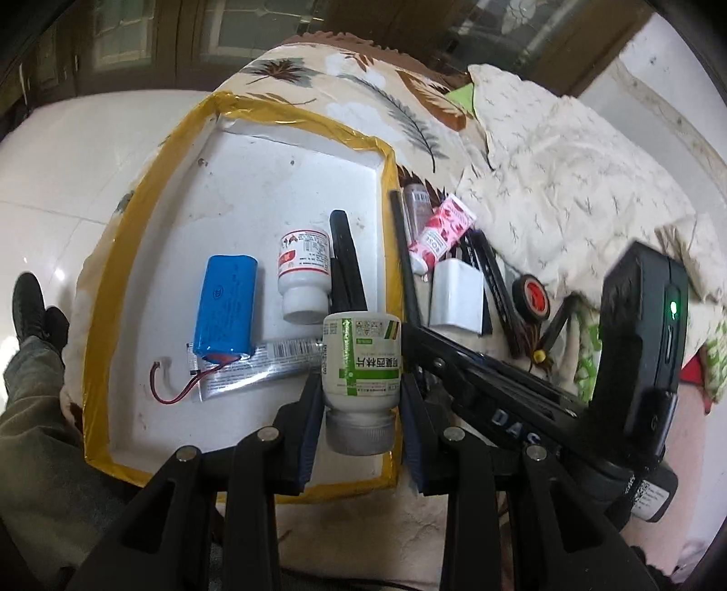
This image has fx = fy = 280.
Under the rule 'ignore the small white pill bottle at (303, 273) unless it is the farther of it and the green-labelled white bottle at (361, 359) from the lens', is the small white pill bottle at (303, 273) ignored?
Answer:
No.
Suppose you trimmed away the left half of the picture. Would most of the white tray at (141, 257) remain?
Answer:
No.
Name the side of the green-labelled white bottle at (361, 359) where the blue battery pack isn't, right or left.
Answer:
Right.
Would pulling the blue battery pack toward the green-labelled white bottle at (361, 359) mean dragging it to the right in the image?
Answer:
Yes.
If I push the white tray at (141, 257) from its right side, will it move toward the centre or away from the centre of the photo?
Answer:
Away from the centre.
